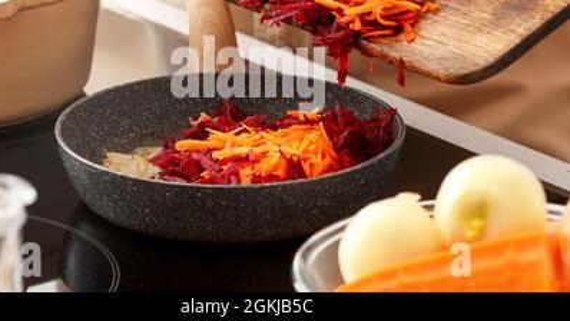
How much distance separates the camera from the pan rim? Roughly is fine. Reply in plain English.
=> The distance between the lens and the pan rim is 5 feet.
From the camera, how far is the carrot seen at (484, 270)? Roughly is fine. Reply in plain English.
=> The camera is separated from the carrot seen at (484, 270) by 4 feet.
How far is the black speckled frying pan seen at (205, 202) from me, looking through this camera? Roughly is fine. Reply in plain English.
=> Measured from the camera, the black speckled frying pan seen at (205, 202) is 5 feet away.
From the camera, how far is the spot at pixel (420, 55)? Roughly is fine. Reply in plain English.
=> Looking through the camera, the spot at pixel (420, 55) is about 5 feet away.
